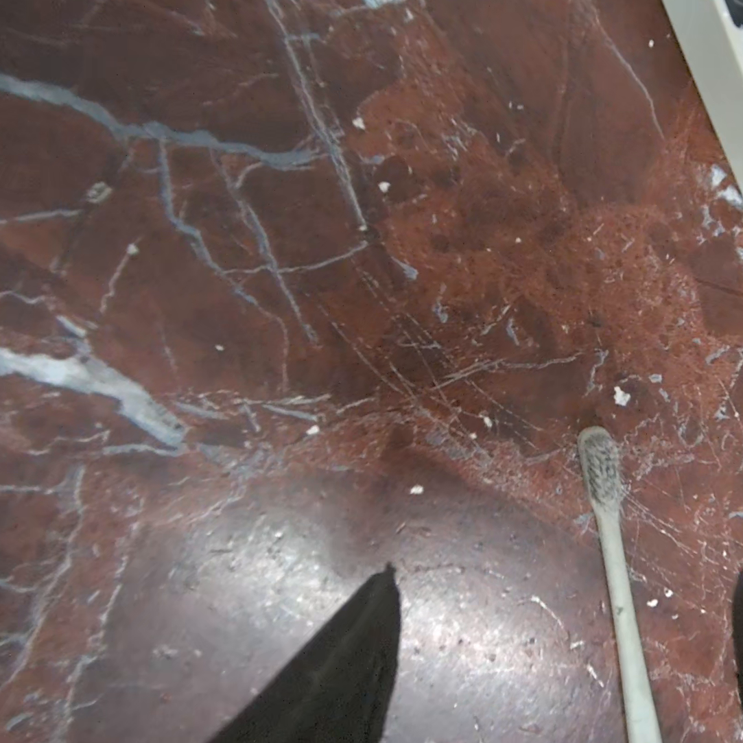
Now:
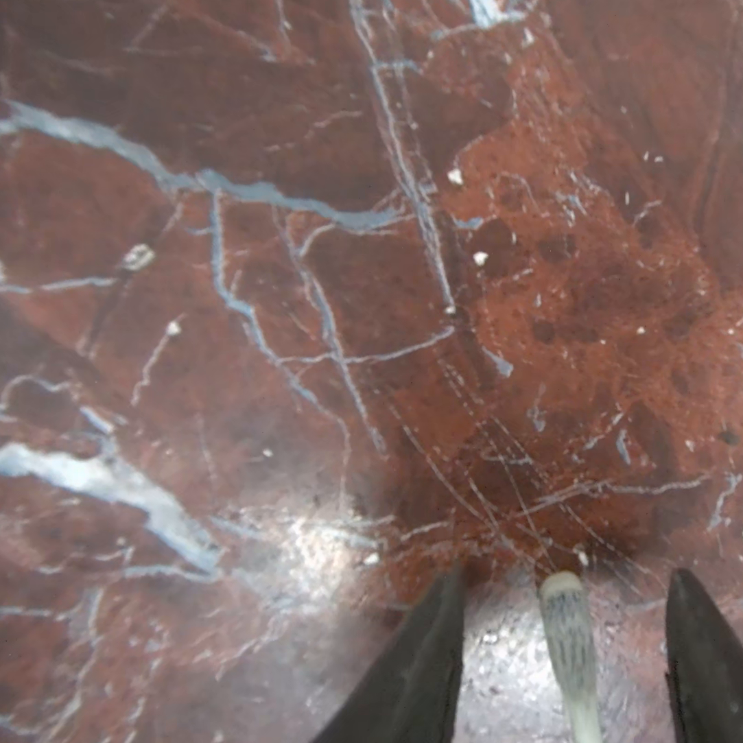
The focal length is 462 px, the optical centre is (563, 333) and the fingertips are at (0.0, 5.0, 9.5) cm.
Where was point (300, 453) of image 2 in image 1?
[246, 346]
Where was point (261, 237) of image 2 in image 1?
[202, 174]
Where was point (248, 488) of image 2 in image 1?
[204, 376]
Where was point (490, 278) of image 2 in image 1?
[394, 202]
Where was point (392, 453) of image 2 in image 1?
[324, 343]
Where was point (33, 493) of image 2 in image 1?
[19, 388]
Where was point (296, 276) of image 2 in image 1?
[233, 204]
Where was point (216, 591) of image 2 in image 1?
[183, 463]
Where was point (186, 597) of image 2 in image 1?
[157, 469]
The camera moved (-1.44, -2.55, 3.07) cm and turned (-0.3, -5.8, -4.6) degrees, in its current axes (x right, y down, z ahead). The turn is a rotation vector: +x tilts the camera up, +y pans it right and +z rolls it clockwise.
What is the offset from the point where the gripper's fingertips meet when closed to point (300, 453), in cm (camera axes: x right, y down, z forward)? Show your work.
In image 1: (246, 346)
Lens distortion: small
Without the rotation = (246, 346) rotated by (0.3, 5.8, 4.6) degrees = (311, 321)
Disparity in y = 321 − 453 = -132 px
Pixels from centre = 321 − 333 = -12 px
Depth = (focal length × move down − pixels from centre × move ahead) ÷ disparity = (462 × (-2.55) − (-12) × 3.07) ÷ (-132) = (-1178.1 − (-36.84)) ÷ (-132) = -1141.26 ÷ (-132) = 8.6 cm
Right of the camera = (x − centre x) × depth ÷ focal length = (300 − 563) × 8.6 ÷ 462 = -4.9 cm
Down from the camera = (y − centre y) × depth ÷ focal length = (453 − 333) × 8.6 ÷ 462 = 2.2 cm
Offset = (right, down, depth) − fingertips = (-4.9, 2.2, 8.6) − (0.0, 5.0, 9.5) = (-4.9, -2.8, -0.9) cm
Between the fingers? no
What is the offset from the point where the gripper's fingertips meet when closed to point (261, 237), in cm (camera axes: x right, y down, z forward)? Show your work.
In image 1: (202, 174)
Lens distortion: small
Without the rotation = (202, 174) rotated by (0.3, 5.8, 4.6) degrees = (284, 157)
Disparity in y = 157 − 237 = -80 px
Pixels from centre = 157 − 333 = -176 px
Depth = (focal length × move down − pixels from centre × move ahead) ÷ disparity = (462 × (-2.55) − (-176) × 3.07) ÷ (-80) = (-1178.1 − (-540.32)) ÷ (-80) = -637.78 ÷ (-80) = 8.0 cm
Right of the camera = (x − centre x) × depth ÷ focal length = (261 − 563) × 8.0 ÷ 462 = -5.2 cm
Down from the camera = (y − centre y) × depth ÷ focal length = (237 − 333) × 8.0 ÷ 462 = -1.7 cm
Offset = (right, down, depth) − fingertips = (-5.2, -1.7, 8.0) − (0.0, 5.0, 9.5) = (-5.2, -6.7, -1.5) cm
Between the fingers? no
